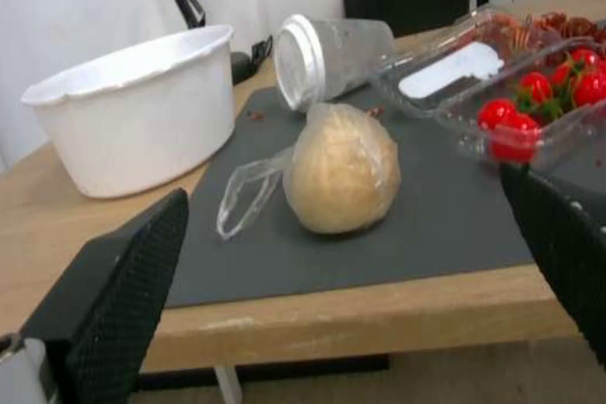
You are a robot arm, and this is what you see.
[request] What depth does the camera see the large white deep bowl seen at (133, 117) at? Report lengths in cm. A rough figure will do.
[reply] 35 cm
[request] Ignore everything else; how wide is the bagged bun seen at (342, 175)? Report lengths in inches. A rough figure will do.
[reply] 3 in
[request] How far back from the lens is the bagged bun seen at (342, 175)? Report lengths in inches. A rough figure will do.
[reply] 10 in
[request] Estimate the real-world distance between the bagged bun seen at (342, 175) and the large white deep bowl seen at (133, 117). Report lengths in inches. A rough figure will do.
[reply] 9 in
